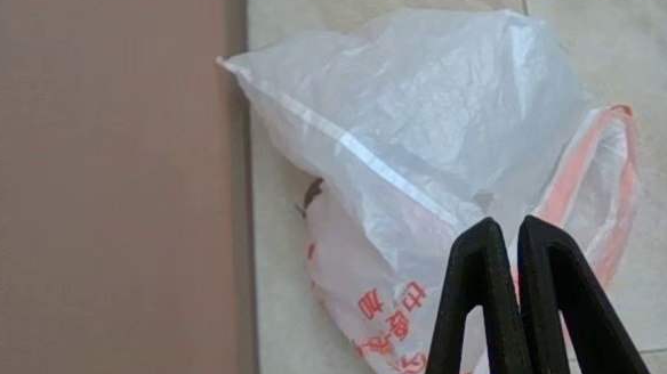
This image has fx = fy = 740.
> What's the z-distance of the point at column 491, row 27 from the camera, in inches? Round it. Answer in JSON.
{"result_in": 24}
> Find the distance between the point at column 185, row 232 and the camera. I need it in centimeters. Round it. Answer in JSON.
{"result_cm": 56}
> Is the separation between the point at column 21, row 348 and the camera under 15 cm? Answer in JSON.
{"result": false}
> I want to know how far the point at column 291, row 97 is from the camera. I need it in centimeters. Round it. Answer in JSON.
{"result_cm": 60}
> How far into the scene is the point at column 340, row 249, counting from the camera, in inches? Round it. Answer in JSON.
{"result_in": 22}
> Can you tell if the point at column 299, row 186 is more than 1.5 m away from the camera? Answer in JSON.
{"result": false}
